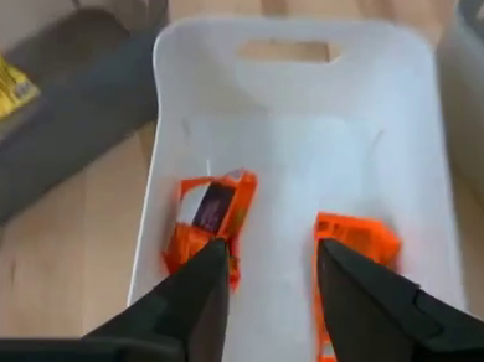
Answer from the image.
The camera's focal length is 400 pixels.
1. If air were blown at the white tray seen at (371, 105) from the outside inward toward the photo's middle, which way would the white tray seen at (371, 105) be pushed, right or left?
left
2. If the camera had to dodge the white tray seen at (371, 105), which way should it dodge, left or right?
left
